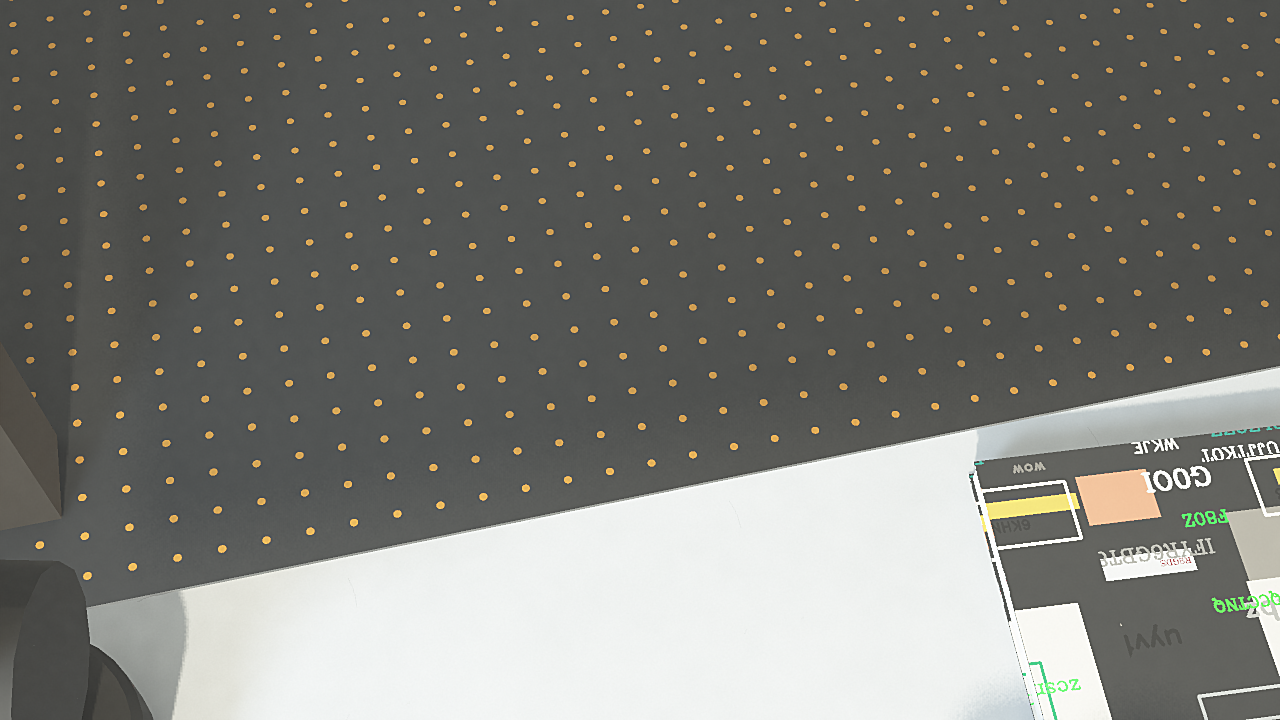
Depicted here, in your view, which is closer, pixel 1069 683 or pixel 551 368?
pixel 1069 683

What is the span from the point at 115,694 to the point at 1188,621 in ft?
1.523

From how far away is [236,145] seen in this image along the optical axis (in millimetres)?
1910

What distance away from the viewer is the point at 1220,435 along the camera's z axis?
0.782 meters

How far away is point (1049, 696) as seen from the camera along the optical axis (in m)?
0.714

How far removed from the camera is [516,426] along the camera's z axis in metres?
1.726

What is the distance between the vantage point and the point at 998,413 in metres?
1.744

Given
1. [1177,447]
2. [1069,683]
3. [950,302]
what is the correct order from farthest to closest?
1. [950,302]
2. [1177,447]
3. [1069,683]

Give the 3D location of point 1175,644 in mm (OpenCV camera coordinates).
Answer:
(236, 125, 727)

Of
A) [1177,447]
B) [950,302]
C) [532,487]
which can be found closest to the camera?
[1177,447]

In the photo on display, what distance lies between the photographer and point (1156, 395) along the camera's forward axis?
0.809 meters

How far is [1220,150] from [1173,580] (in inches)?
51.61

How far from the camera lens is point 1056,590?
740mm

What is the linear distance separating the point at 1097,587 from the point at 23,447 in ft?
3.728

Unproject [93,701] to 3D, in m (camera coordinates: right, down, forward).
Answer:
(-0.227, 0.142, 0.684)

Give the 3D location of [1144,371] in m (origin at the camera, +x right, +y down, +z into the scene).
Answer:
(0.542, 0.012, 1.773)

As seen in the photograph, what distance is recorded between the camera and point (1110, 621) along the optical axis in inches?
28.84

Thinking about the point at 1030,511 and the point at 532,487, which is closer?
the point at 1030,511

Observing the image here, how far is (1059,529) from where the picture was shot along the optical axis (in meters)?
0.755

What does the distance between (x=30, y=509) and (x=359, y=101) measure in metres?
0.615

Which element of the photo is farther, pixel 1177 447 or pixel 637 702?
pixel 1177 447

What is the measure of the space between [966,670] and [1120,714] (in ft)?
0.222

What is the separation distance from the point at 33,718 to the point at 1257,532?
52.8cm
